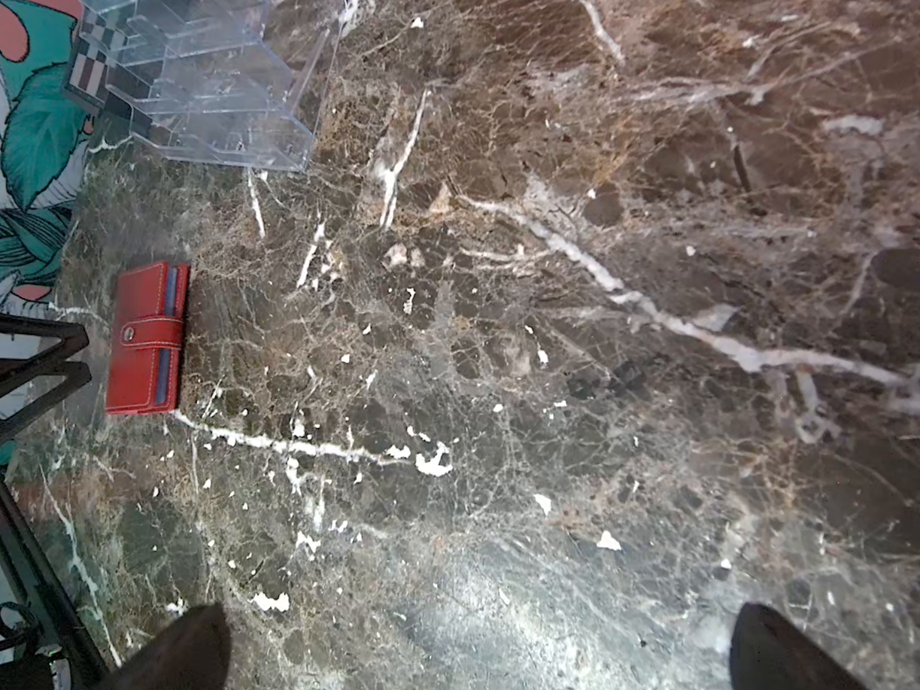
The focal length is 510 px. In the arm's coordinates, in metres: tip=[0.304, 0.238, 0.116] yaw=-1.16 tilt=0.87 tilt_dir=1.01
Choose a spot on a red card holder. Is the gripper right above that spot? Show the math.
Red card holder: pixel (142, 391)
Where the gripper would land: (639, 553)
Gap right in the image ≈ -0.349 m
Gap up in the image ≈ 0.072 m
Image right, in the arm's axes = (cos(yaw), sin(yaw)) = (cos(-1.16), sin(-1.16)) = (0.399, -0.917)
Image up, in the arm's axes = (-sin(yaw), cos(yaw)) = (0.917, 0.399)
Move = gap right × image right + gap up × image up = -0.349 × (0.399, -0.917) + 0.072 × (0.917, 0.399) = (-0.073, 0.349) m
Target = tip + move = (0.304, 0.238) + (-0.073, 0.349) = (0.231, 0.587) m
Distance to move = √((-0.073)² + 0.349²) = 0.357 m
Lined up (within 0.02 m)? 0.357 ≥ 0.02, so no
